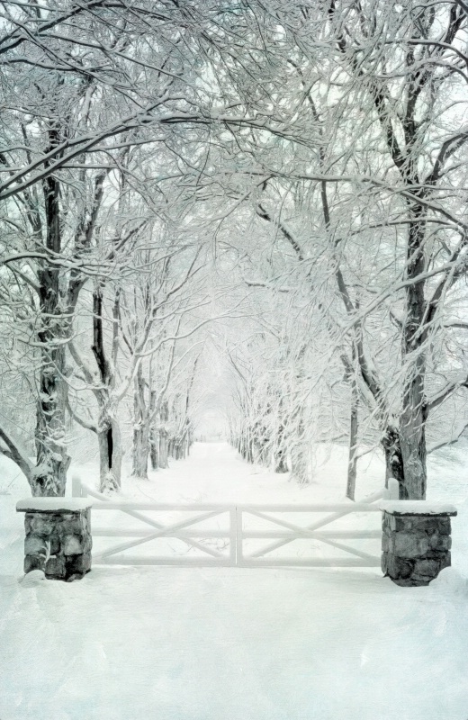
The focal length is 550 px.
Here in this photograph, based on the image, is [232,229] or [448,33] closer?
[448,33]

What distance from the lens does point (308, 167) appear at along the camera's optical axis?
661 cm

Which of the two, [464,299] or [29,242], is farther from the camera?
[29,242]

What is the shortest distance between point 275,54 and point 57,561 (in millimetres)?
5228

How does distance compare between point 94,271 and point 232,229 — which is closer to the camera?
point 94,271

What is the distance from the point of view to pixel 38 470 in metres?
8.31

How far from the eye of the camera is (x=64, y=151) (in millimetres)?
5762

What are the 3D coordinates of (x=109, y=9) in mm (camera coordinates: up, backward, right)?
(2508, -3934, -892)

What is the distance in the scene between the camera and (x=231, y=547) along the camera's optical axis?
6.52 m

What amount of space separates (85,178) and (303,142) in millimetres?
6133

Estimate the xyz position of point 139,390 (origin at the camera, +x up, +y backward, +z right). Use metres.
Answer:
(-0.90, -16.45, -2.81)

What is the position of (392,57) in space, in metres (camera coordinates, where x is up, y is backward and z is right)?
(2.98, -5.41, 1.56)

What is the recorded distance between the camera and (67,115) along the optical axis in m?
5.30

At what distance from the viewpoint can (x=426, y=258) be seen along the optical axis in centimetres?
690

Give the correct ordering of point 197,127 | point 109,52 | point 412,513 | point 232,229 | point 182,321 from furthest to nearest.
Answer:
point 182,321 → point 232,229 → point 412,513 → point 197,127 → point 109,52

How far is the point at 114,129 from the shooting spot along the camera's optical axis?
4.40 meters

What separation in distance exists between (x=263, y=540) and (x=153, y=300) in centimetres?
629

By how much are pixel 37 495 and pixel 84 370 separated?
3.78 m

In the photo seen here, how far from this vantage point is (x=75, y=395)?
9172 mm

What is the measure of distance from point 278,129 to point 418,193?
232 cm

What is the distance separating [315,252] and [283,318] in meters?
1.27

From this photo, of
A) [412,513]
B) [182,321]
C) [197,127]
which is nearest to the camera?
[197,127]

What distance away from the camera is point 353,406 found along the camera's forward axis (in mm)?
10023
